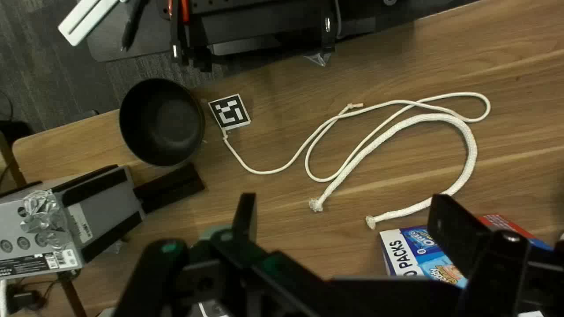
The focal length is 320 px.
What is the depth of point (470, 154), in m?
0.616
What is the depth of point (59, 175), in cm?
75.8
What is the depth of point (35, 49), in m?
1.590
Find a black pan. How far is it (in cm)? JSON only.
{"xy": [161, 116], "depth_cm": 69.1}
